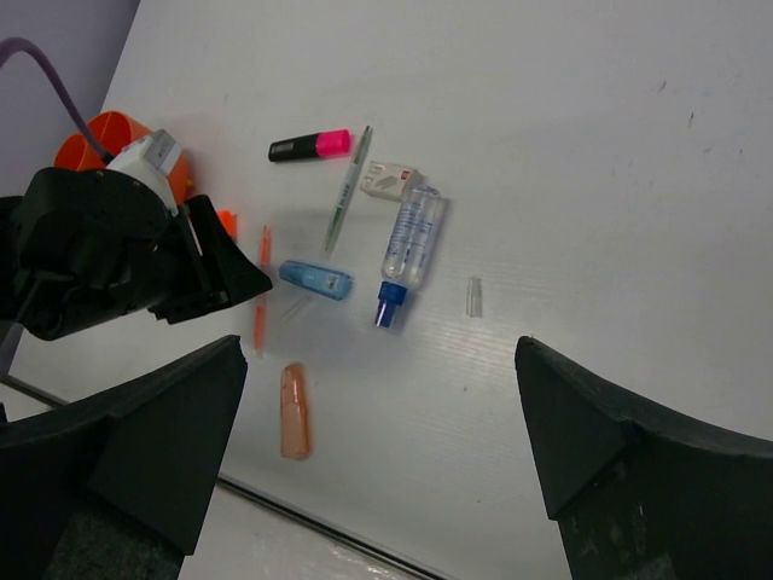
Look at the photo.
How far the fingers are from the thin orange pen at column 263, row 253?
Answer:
39.6cm
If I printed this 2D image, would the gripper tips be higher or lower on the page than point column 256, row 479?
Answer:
higher
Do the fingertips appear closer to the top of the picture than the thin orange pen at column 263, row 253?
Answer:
no
